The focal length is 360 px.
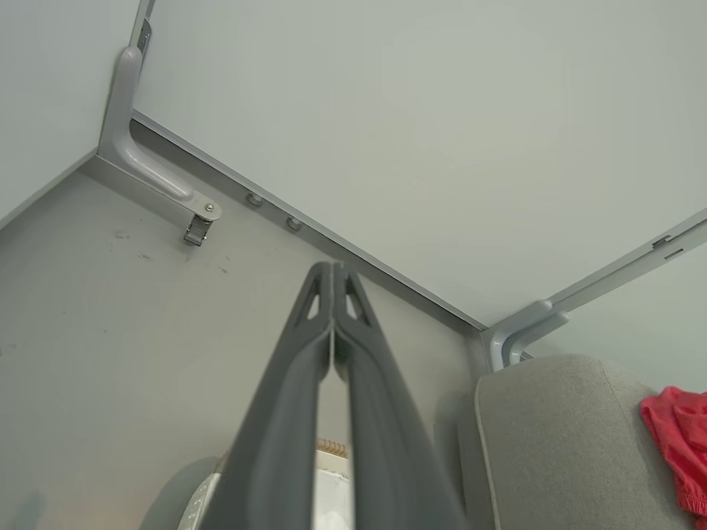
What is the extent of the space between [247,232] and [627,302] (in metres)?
0.853

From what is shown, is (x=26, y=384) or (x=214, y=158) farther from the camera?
(x=214, y=158)

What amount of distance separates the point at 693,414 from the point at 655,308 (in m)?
0.472

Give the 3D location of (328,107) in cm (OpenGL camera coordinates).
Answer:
(-4.1, 25.9, -57.9)

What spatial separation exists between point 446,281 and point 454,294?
48 millimetres

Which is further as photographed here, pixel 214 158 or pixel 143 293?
pixel 214 158

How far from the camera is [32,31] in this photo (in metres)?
0.253

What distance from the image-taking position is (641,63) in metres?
0.516

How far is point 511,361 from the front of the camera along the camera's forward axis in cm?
94.2

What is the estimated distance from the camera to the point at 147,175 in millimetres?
527

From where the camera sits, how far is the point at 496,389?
66.1 cm

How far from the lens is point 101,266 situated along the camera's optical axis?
19.35 inches

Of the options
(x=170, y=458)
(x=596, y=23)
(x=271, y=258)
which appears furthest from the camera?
(x=271, y=258)

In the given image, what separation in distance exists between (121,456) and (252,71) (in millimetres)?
562

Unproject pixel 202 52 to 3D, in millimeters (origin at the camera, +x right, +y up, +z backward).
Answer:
(-233, 332, -524)

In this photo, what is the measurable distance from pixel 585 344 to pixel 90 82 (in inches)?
45.17

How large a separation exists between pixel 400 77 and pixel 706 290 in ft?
2.667

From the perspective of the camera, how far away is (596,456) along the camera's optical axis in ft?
1.629

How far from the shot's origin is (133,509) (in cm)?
37.6

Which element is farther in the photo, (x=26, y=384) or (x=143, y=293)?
(x=143, y=293)

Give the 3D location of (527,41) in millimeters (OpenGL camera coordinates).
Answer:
(243, 313, -504)

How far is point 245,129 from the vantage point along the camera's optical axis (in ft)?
2.000

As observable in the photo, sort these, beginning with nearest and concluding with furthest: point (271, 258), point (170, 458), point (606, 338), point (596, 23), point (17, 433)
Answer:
1. point (17, 433)
2. point (170, 458)
3. point (596, 23)
4. point (271, 258)
5. point (606, 338)
